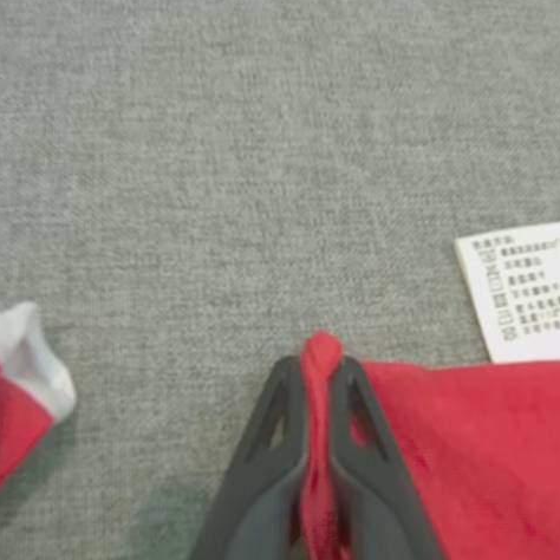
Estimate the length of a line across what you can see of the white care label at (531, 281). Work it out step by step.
Physical span ~ 3.0 cm
Edges: (515, 227), (556, 359)
Span in pixels = sqrt((556 - 515)**2 + (359 - 227)**2) = 138 px
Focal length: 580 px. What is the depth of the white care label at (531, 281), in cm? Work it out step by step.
Distance from the camera = focal length * physical span / span in pixels = 580 * 3.0 / 138 = 12.6 cm
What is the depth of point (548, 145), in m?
0.13
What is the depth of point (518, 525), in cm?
9.6
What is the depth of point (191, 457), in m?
0.10
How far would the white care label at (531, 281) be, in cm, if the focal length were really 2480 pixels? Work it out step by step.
Distance from the camera = focal length * physical span / span in pixels = 2480 * 3.0 / 138 = 53.9 cm
